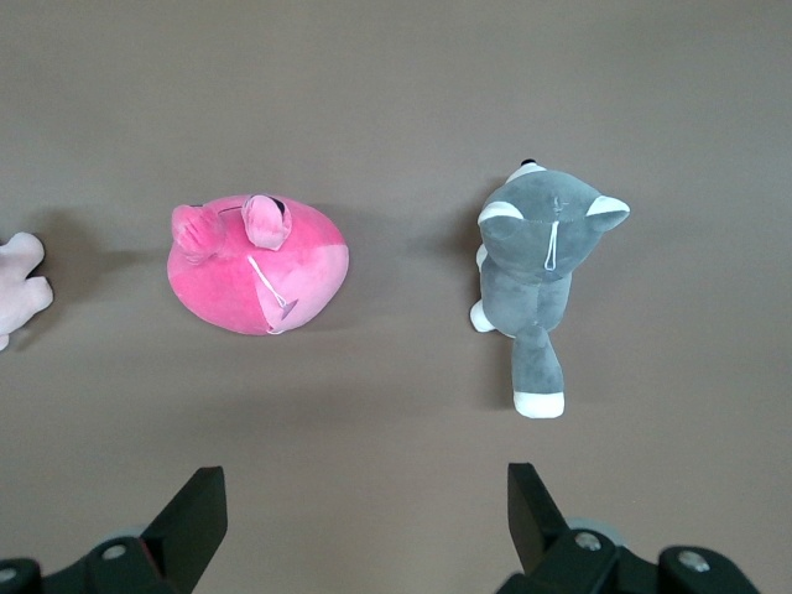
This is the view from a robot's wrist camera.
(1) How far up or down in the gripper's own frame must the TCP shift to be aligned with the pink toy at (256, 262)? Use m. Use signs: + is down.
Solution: -0.060
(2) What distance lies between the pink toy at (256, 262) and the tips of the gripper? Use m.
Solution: 0.325
